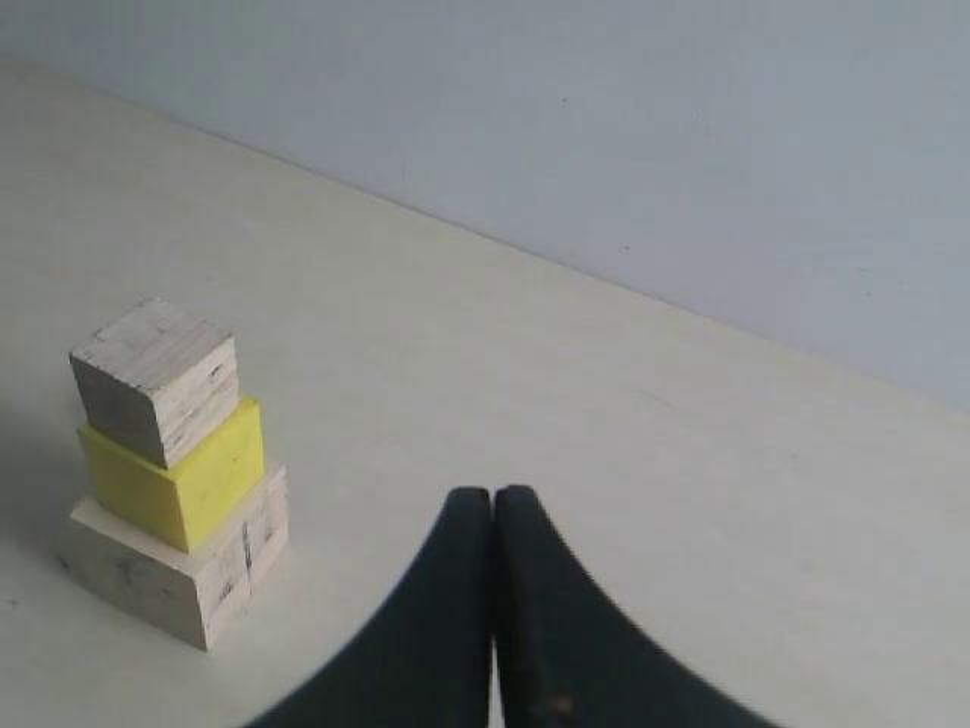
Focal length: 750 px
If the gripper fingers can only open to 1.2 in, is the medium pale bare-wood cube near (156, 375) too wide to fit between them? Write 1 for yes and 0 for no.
1
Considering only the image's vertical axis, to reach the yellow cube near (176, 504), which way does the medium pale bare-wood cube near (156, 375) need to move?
Down.
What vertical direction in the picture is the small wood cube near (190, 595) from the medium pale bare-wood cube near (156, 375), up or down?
Down.
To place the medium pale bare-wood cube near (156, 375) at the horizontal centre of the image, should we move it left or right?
Right.
